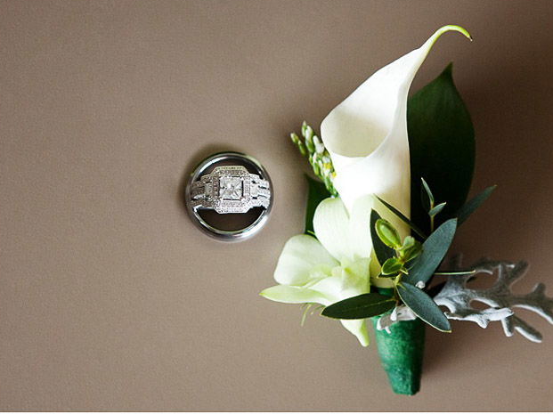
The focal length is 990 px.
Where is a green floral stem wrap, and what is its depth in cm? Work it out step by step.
Location: (402, 353)
Edge pixels: (389, 289), (408, 393)
Apparent size = √((408 − 389)² + (393 − 289)²) = 106 px
Actual size ≈ 2.8 cm
Depth = focal length × actual size / apparent size = 990 × 2.8 / 106 = 26.2 cm
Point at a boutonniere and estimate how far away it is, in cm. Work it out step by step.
Location: (397, 220)
Edge pixels: (381, 68), (416, 391)
Apparent size = √((416 − 381)² + (391 − 68)²) = 325 px
Actual size ≈ 8.2 cm
Depth = focal length × actual size / apparent size = 990 × 8.2 / 325 = 25.0 cm
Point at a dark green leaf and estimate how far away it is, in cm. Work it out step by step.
Location: (440, 146)
Edge pixels: (440, 221), (447, 66)
Apparent size = √((447 − 440)² + (221 − 66)²) = 155 px
Actual size ≈ 4.1 cm
Depth = focal length × actual size / apparent size = 990 × 4.1 / 155 = 26.2 cm
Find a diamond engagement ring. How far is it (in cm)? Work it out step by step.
Location: (229, 192)
Edge pixels: (185, 200), (271, 185)
Apparent size = √((271 − 185)² + (200 − 185)²) = 87 px
Actual size ≈ 2.2 cm
Depth = focal length × actual size / apparent size = 990 × 2.2 / 87 = 25.0 cm
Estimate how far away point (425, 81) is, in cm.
27.5
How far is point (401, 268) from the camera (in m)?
0.236
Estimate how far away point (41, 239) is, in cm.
25.3
